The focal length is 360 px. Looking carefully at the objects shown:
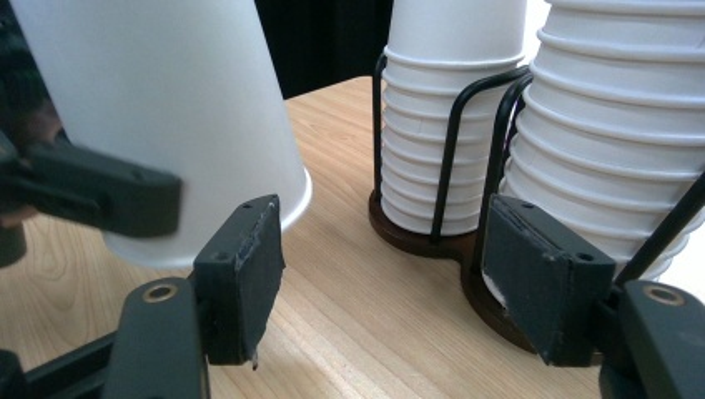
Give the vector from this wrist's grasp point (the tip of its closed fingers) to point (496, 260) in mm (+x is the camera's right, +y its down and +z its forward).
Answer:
(30, 10, -16)

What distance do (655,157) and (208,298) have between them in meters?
0.158

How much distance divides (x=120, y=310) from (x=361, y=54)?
1.352m

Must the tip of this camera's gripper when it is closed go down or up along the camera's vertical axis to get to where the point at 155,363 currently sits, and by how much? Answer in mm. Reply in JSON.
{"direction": "down", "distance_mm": 16}

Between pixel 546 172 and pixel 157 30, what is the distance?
159 mm

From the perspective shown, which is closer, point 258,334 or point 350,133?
point 258,334

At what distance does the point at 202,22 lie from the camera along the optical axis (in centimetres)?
10.7

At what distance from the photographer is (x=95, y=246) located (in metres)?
0.288

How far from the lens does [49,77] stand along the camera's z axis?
108 millimetres

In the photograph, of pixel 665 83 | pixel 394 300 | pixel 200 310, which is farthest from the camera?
pixel 394 300

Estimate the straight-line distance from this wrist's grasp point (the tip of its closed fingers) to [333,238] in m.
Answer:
0.177

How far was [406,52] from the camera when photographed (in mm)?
211

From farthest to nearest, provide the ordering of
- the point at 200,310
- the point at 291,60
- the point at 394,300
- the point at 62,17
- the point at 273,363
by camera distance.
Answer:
the point at 291,60 > the point at 394,300 > the point at 273,363 > the point at 62,17 > the point at 200,310

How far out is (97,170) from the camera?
10.2 centimetres

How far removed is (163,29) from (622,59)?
0.150 metres

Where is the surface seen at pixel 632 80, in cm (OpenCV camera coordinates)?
(9.9, -4.2, 12.6)

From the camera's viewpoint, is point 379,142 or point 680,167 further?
point 379,142

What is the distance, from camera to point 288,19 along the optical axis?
1220mm

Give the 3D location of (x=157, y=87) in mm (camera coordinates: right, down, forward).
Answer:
(-57, -33, 106)

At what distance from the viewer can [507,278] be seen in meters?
0.091

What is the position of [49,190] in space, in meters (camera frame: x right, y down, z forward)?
(-0.086, -0.002, 0.102)

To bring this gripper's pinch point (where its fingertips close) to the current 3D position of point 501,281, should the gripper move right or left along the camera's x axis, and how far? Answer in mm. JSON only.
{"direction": "right", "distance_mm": 30}

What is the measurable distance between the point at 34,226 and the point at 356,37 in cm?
126.1

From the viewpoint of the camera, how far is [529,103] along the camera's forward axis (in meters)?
0.165

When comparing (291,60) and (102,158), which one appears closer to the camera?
(102,158)

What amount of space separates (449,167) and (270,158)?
126mm

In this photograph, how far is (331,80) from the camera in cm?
143.7
